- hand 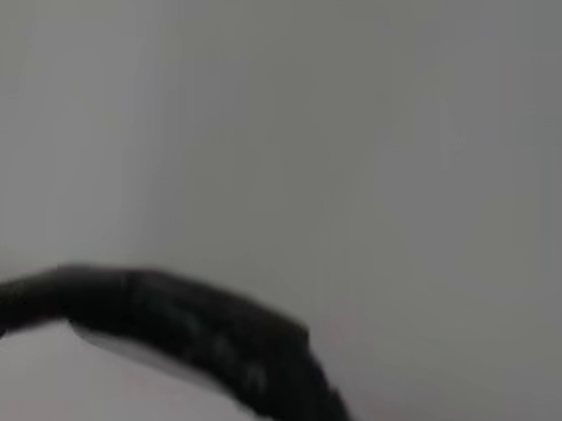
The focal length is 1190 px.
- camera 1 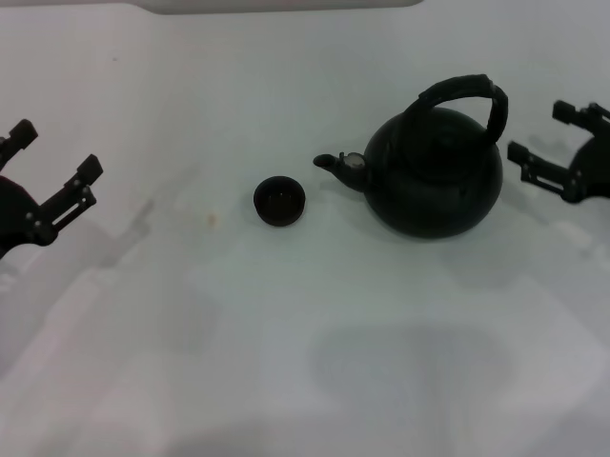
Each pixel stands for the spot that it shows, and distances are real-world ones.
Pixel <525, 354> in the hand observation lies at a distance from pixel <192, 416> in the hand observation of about 15 centimeters.
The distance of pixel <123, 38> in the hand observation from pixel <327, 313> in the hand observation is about 19 centimeters.
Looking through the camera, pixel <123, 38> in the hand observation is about 64 centimeters away.
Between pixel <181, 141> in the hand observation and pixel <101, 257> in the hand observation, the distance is 9 centimeters.
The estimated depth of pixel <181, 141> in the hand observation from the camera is 63 centimeters.
